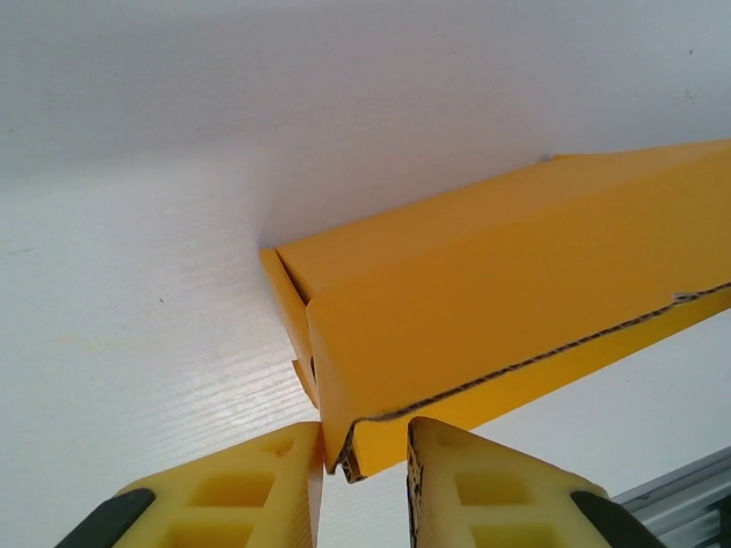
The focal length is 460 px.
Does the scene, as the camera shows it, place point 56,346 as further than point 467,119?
No

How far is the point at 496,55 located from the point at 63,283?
21.0 cm

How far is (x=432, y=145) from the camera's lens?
20.8 centimetres

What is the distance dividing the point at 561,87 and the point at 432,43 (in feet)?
0.23

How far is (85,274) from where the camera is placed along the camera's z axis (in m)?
0.18

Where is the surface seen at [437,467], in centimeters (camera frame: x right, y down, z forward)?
(1.1, 3.0, 7.0)

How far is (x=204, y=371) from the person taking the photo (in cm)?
19.9

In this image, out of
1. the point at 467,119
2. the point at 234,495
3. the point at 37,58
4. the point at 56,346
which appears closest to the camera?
the point at 234,495

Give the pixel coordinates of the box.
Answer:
[503,272]

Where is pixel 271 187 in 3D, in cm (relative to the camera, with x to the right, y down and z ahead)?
(-4.0, -3.7, 19.1)

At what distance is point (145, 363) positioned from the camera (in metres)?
0.19

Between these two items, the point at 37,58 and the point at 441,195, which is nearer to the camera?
the point at 37,58

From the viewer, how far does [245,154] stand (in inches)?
7.30

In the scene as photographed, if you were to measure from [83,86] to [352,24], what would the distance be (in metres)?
0.11

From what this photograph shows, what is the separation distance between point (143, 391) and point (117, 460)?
34mm

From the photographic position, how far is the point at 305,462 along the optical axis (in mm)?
74

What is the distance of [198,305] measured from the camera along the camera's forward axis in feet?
0.63

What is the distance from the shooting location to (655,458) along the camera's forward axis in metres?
0.30
